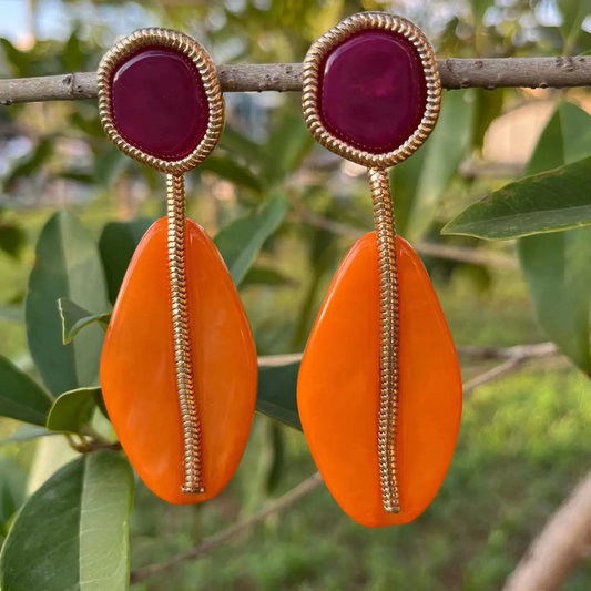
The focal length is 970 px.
Seen from the camera, the magenta gemstone at 373,91 lies at a depth of 157 mm.
In this image, the depth of the gold bezel setting at 315,75 is roughly 156 mm.
The distance from the dangling earring at 377,287 to the gold bezel setting at 315,75 is 36 mm.
